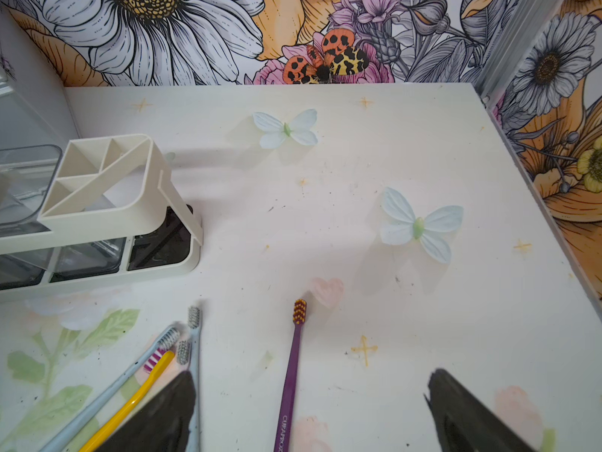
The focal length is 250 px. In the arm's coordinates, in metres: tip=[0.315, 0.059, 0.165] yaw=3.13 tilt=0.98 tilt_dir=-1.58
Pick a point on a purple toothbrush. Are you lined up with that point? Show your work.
Purple toothbrush: at (292, 372)
Where the gripper would land if it went straight down: (313, 386)
Gap right in the image ≈ -0.019 m
Gap up in the image ≈ 0.011 m
Image right, in the arm's axes = (cos(yaw), sin(yaw)) = (cos(3.13), sin(3.13)) = (-1.000, 0.012)
Image up, in the arm's axes = (-sin(yaw), cos(yaw)) = (-0.012, -1.000)
Move = gap right × image right + gap up × image up = -0.019 × (-1.000, 0.012) + 0.011 × (-0.012, -1.000) = (0.019, -0.011) m
New position = tip + move = (0.315, 0.059) + (0.019, -0.011) = (0.334, 0.048) m
Distance to move = √(0.019² + (-0.011)²) = 0.022 m
Lined up (within 0.02 m)? 0.022 ≥ 0.02, so no
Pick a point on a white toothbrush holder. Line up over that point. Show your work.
White toothbrush holder: at (113, 219)
Where the gripper would land if it went straight down: (313, 386)
Gap right in the image ≈ -0.156 m
Gap up in the image ≈ 0.103 m
Image right, in the arm's axes = (cos(yaw), sin(yaw)) = (cos(3.13), sin(3.13)) = (-1.000, 0.012)
Image up, in the arm's axes = (-sin(yaw), cos(yaw)) = (-0.012, -1.000)
Move = gap right × image right + gap up × image up = -0.156 × (-1.000, 0.012) + 0.103 × (-0.012, -1.000) = (0.155, -0.105) m
New position = tip + move = (0.315, 0.059) + (0.155, -0.105) = (0.470, -0.046) m
Distance to move = √(0.155² + (-0.105)²) = 0.187 m
Lined up before the move (within 0.02 m)? 0.187 ≥ 0.02, so no
